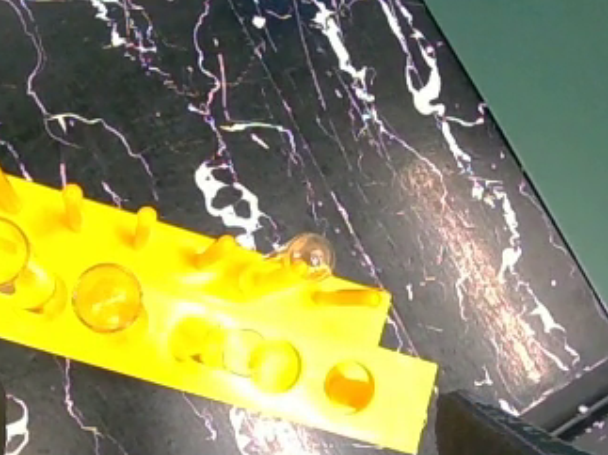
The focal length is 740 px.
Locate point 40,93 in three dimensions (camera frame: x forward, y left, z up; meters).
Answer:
(0.369, 0.133, 0.068)

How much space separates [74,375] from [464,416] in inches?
10.27

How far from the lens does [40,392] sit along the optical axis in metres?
0.34

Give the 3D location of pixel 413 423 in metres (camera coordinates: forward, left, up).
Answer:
(0.298, -0.044, -0.080)

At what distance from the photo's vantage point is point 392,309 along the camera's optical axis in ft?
1.31

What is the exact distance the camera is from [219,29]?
0.40 meters

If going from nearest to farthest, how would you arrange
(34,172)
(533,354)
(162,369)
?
(162,369) → (34,172) → (533,354)

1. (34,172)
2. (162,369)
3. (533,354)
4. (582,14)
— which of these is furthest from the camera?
(582,14)

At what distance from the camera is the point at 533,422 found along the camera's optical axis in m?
0.41

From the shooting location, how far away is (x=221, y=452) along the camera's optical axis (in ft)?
1.19

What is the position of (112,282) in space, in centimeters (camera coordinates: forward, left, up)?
(27.5, 7.3, -2.1)

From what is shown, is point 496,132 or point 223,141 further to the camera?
point 496,132

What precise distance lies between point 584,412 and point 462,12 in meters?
0.24

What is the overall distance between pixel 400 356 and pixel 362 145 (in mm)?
146

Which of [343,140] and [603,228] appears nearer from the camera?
[343,140]

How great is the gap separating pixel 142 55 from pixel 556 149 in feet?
0.78

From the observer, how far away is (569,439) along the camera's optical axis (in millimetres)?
416

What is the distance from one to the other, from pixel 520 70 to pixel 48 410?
1.047ft

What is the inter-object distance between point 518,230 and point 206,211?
0.18 meters

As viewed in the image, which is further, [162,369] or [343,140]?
[343,140]

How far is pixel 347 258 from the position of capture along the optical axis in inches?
15.65

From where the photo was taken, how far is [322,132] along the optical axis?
0.41 metres

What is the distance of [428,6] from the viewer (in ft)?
1.42
